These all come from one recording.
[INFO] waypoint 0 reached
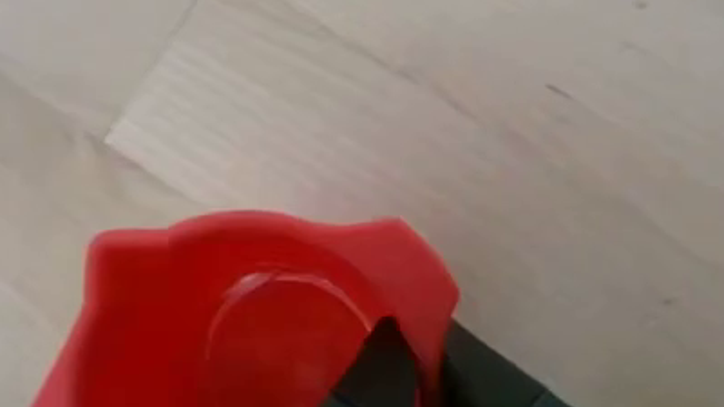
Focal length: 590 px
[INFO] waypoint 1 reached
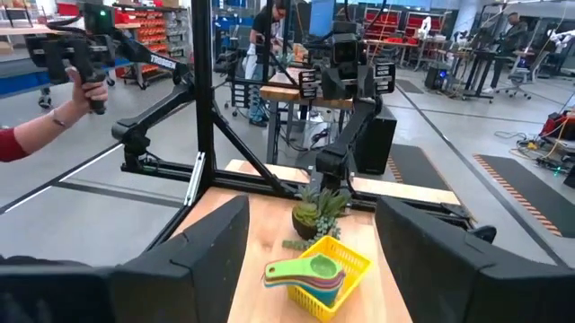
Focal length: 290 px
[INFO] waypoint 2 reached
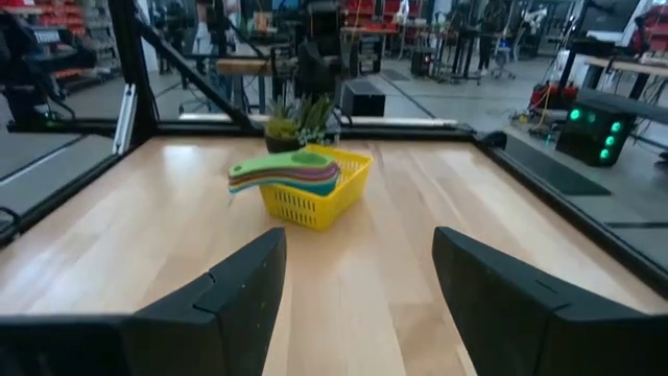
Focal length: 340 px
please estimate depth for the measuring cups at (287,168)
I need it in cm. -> 41.9 centimeters
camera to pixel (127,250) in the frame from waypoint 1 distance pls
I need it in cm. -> 168.6 centimeters
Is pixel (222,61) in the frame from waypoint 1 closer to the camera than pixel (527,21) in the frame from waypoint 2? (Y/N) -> Y
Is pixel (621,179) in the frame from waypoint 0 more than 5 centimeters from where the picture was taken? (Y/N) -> Y
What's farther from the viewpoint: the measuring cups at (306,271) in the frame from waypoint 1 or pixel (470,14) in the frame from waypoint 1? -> pixel (470,14) in the frame from waypoint 1
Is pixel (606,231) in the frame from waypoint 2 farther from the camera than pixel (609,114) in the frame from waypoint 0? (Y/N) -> Y
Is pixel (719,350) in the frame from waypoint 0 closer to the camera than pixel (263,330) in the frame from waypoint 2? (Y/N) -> N
